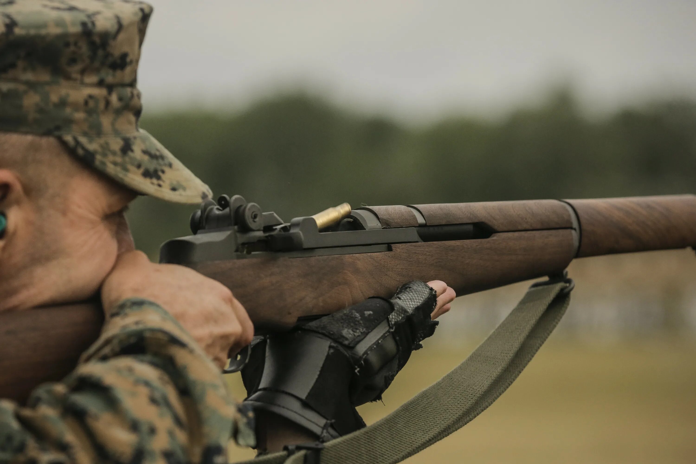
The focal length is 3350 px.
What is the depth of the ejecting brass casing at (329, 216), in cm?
204.8
